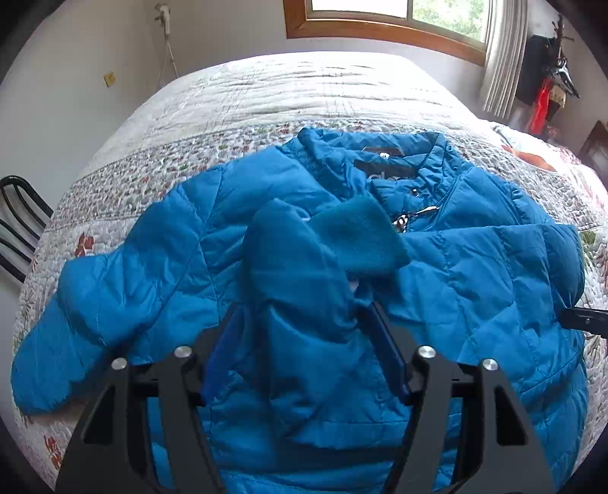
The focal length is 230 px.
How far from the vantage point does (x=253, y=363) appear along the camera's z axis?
0.130 m

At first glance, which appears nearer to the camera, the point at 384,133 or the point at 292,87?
the point at 384,133

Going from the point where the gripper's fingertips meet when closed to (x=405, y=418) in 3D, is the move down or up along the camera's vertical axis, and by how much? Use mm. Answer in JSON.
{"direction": "down", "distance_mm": 63}

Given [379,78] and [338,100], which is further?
[379,78]

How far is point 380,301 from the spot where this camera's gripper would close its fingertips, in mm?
46

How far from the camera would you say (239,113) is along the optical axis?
13.69 inches

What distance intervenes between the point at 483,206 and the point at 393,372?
0.196 m

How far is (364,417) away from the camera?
0.337 ft

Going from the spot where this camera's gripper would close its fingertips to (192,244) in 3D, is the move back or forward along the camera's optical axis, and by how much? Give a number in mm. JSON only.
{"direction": "forward", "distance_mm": 47}

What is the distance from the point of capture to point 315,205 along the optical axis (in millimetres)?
190

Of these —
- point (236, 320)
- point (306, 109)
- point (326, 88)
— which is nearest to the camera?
point (236, 320)

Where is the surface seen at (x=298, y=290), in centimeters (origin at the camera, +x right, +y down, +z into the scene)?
(-0.3, 2.1, 11.7)

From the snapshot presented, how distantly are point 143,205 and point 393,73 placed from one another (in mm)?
656

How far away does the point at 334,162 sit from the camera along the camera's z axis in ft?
0.666

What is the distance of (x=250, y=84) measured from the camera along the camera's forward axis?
1.464ft

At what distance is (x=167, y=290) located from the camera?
0.157 metres

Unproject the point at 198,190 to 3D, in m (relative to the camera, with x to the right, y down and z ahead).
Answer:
(-0.102, -0.056, 0.203)

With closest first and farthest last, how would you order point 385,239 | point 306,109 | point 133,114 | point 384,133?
point 385,239
point 384,133
point 306,109
point 133,114

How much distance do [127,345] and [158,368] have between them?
10.3 centimetres

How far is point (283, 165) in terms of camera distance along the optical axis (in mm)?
210

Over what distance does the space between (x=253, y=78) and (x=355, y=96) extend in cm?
30.4

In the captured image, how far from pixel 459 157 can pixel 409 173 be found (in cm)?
7.4

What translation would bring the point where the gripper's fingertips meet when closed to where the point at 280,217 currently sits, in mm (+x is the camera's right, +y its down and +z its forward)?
(-14, -53, 1)

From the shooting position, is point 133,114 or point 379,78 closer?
point 379,78

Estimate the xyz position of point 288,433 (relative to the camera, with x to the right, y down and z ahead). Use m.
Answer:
(-0.009, 0.100, 0.098)

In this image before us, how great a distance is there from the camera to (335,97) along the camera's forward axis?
0.356 metres

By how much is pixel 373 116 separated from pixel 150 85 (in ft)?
5.508
